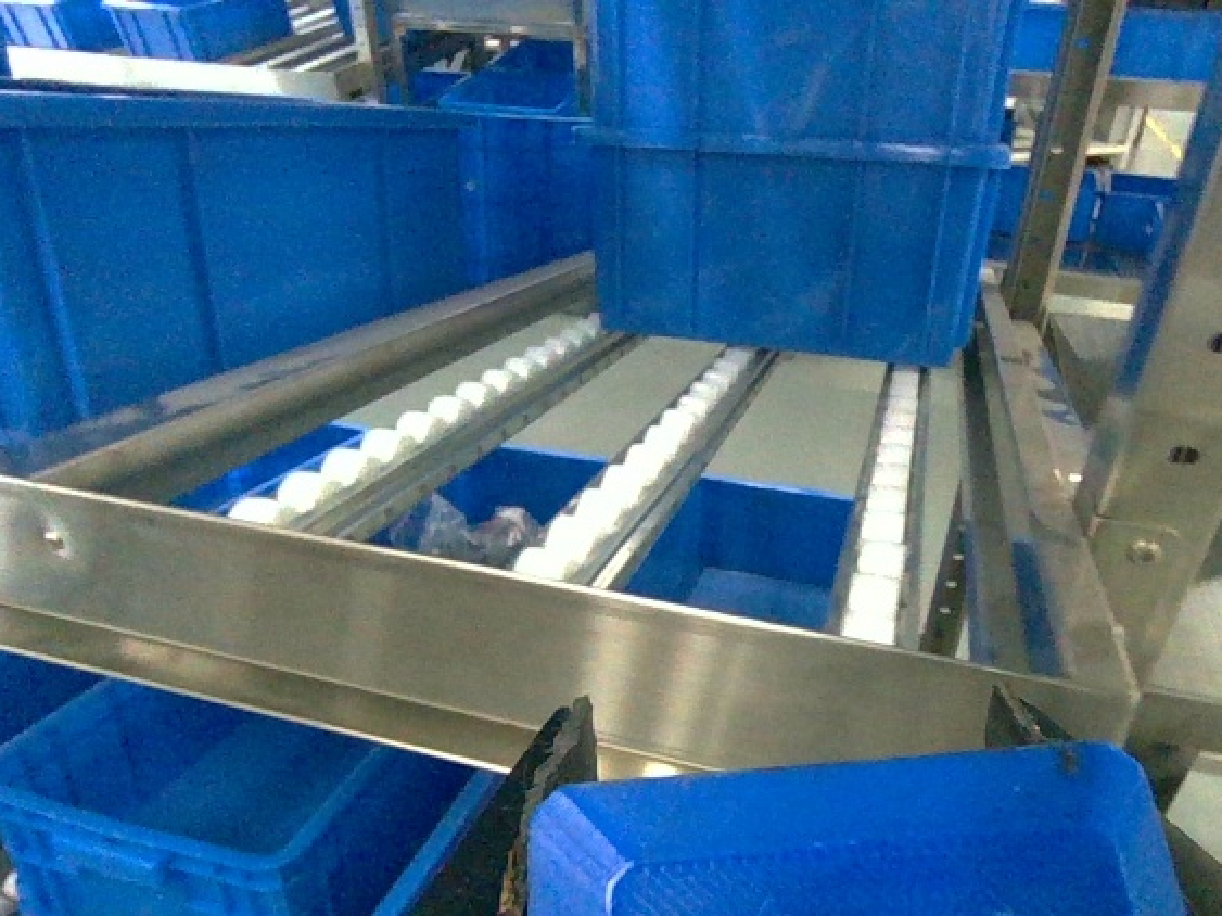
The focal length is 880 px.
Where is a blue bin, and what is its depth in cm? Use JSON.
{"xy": [975, 895], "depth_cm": 6.0}
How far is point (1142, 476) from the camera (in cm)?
37.4
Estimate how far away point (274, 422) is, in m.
0.52
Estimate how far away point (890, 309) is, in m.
0.71
